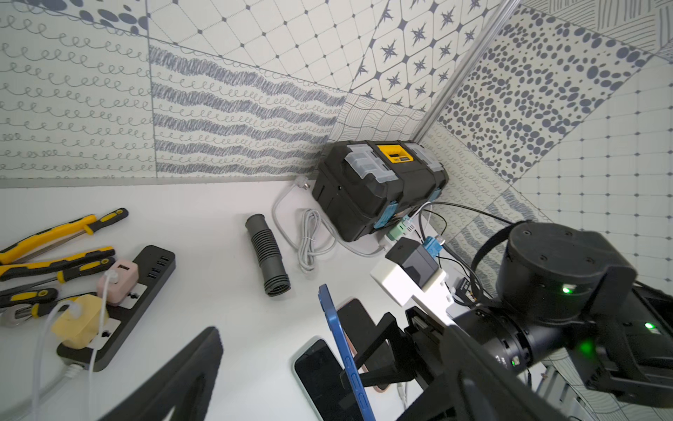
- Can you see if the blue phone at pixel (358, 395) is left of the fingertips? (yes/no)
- No.
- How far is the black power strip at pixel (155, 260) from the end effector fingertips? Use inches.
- About 16.0 inches.
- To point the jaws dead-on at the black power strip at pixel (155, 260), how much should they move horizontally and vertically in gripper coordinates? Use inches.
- Left 11.3 inches and down 6.3 inches.
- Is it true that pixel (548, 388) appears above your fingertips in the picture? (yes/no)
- No.
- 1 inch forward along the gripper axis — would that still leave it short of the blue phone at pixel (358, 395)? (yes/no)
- Yes.
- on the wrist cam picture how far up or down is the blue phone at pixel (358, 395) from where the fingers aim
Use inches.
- Down 4.9 inches.
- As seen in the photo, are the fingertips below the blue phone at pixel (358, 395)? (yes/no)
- No.
